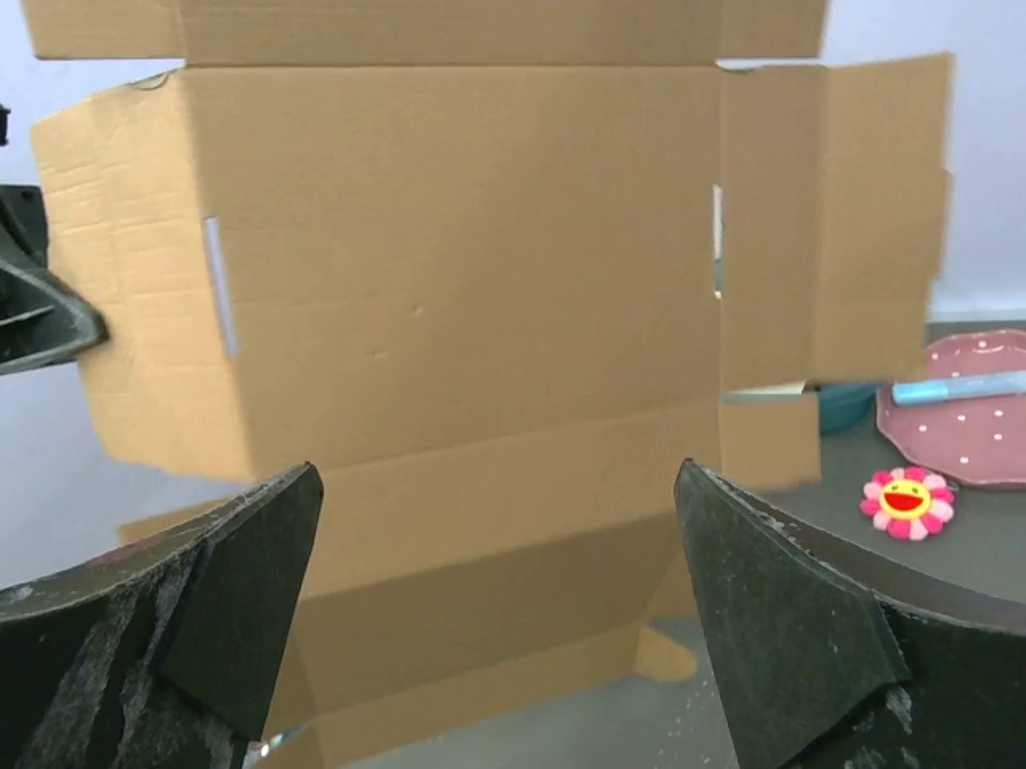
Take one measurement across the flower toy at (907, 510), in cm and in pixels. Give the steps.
Real size ~ 6.6 cm
Edges: (907, 468), (907, 539)
Size in the image = 539 - 468 = 71 px
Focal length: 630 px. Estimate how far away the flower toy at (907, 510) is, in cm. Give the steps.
Depth = focal length * real size / size in the image = 630 * 6.6 / 71 = 58.6 cm
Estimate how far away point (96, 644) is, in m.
0.067
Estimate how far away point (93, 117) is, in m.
0.277
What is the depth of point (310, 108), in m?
0.259
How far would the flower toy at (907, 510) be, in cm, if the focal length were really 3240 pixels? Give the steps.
Depth = focal length * real size / size in the image = 3240 * 6.6 / 71 = 301.2 cm
